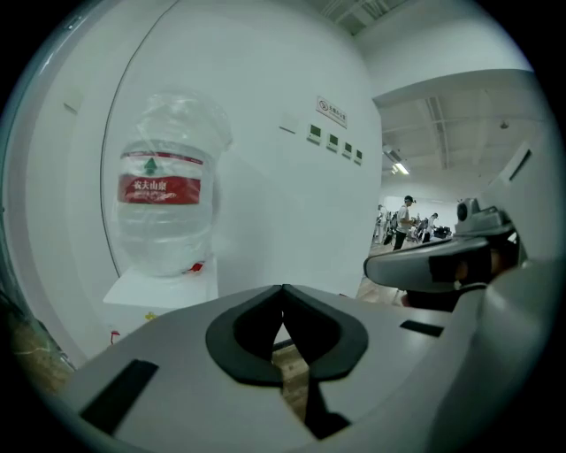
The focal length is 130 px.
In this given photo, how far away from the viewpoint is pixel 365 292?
4.996ft

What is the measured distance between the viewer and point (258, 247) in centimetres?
55.1

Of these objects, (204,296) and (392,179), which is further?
(392,179)

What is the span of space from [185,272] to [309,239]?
1.791 ft

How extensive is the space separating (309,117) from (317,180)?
0.320 metres

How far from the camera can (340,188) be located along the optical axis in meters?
0.712

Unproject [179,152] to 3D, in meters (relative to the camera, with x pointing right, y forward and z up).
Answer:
(-0.191, 0.194, 0.134)

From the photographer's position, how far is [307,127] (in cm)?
54.9

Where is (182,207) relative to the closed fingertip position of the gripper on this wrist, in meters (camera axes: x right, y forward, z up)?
(-0.205, 0.116, 0.087)

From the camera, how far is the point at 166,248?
0.738ft

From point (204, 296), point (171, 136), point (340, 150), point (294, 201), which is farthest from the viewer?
point (340, 150)

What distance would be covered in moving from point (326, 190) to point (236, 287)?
641 millimetres

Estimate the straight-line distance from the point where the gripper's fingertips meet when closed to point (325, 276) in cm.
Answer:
79.1

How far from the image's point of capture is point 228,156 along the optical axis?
0.429m

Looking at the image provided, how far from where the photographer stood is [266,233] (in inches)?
21.90

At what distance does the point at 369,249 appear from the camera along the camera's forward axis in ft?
3.351

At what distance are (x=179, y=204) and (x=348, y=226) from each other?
855mm

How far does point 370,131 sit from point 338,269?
1.059 m

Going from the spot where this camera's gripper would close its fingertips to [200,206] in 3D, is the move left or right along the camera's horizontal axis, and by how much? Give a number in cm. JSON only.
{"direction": "left", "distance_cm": 19.1}

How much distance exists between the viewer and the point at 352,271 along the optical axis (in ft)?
3.113

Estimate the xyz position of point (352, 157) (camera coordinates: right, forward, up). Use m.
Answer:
(0.433, 0.722, 0.420)

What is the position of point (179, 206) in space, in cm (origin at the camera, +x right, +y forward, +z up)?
(-20.0, 22.1, 3.5)

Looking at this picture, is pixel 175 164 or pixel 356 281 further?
pixel 356 281

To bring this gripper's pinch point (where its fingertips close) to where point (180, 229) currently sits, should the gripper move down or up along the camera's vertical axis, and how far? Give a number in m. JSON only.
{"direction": "up", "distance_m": 0.043}

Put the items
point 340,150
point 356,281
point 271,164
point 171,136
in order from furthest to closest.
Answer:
point 356,281 → point 340,150 → point 271,164 → point 171,136

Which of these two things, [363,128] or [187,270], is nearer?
[187,270]

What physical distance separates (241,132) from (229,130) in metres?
0.206
